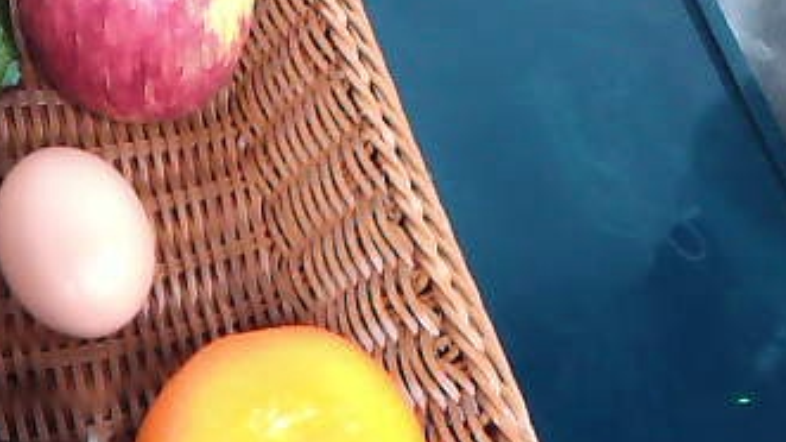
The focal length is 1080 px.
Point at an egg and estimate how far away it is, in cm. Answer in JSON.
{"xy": [72, 224], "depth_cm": 29.6}
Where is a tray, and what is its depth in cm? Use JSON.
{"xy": [699, 345], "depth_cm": 39.1}
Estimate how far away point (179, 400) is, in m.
0.274
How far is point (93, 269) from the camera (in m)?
0.294
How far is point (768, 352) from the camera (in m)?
0.398
